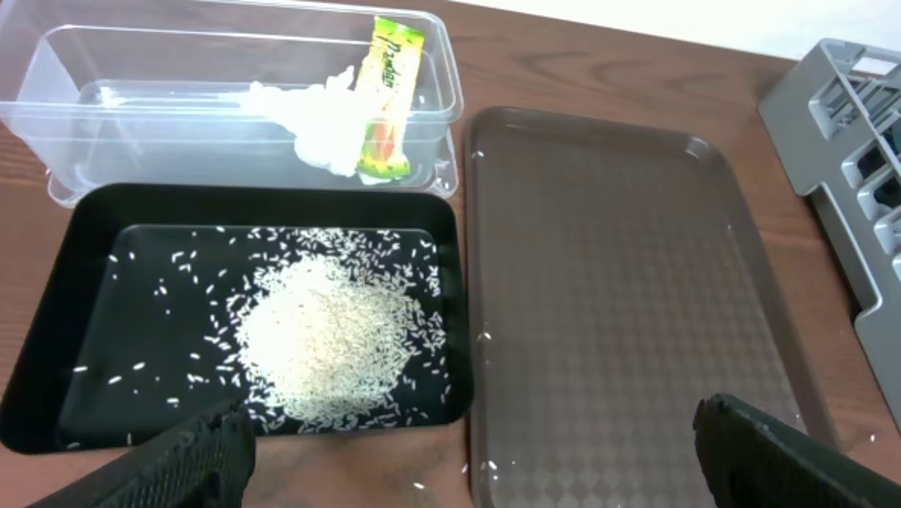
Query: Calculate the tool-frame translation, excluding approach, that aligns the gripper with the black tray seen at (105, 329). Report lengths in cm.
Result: 25.4 centimetres left, 12.7 centimetres down
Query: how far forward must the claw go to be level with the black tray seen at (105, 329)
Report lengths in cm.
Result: 20.8 centimetres
